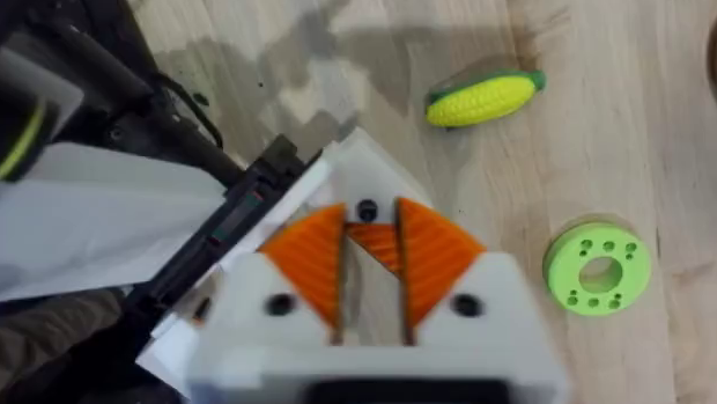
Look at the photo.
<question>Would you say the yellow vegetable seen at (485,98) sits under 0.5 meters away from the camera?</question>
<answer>yes</answer>
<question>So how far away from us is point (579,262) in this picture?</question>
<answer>376 millimeters</answer>
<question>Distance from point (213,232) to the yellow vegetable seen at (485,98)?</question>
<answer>231 millimeters</answer>
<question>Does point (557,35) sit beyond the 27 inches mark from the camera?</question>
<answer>no</answer>
